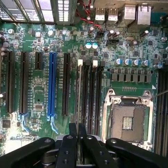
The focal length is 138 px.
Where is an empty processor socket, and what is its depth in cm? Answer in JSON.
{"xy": [128, 121], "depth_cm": 20.7}
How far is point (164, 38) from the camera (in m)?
0.203
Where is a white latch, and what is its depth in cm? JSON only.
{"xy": [80, 63], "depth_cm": 18.6}
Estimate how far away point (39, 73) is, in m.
0.205
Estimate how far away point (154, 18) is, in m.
0.196
